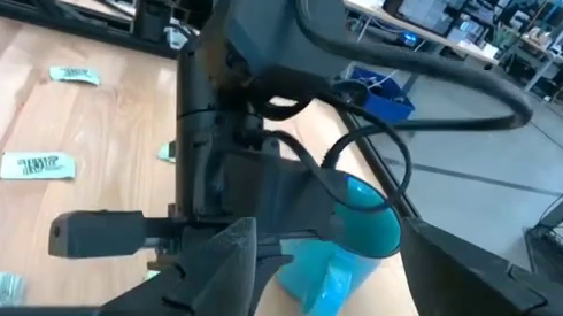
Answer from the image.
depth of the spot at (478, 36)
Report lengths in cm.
278.9 centimetres
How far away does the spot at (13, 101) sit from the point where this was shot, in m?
0.432 metres
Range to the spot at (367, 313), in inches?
15.0 inches
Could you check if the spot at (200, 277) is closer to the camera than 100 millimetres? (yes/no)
yes
